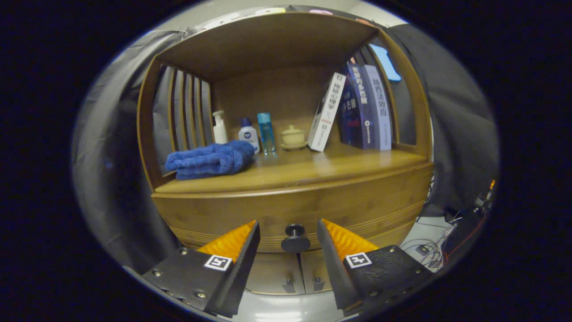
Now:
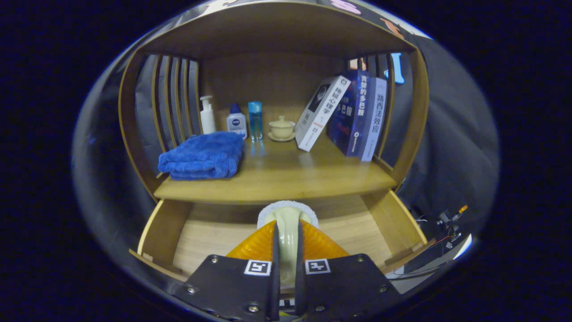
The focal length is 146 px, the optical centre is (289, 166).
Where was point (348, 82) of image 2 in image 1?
[344, 77]
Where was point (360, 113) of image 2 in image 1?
[363, 101]
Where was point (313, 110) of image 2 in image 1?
[319, 112]
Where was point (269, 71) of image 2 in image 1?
[274, 88]
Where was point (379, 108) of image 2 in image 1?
[379, 91]
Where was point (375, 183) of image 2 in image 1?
[399, 160]
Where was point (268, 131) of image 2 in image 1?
[280, 142]
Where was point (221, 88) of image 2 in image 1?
[233, 107]
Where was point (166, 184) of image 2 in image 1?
[171, 183]
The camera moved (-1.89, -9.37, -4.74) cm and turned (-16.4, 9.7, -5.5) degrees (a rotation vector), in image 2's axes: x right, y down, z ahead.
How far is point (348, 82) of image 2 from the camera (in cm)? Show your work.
In image 1: (344, 77)
Lens distortion: too large to triangulate
Depth by eye ≈ 28.1 cm
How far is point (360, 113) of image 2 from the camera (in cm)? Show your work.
In image 1: (363, 101)
Lens distortion: too large to triangulate
Depth by eye ≈ 30.1 cm
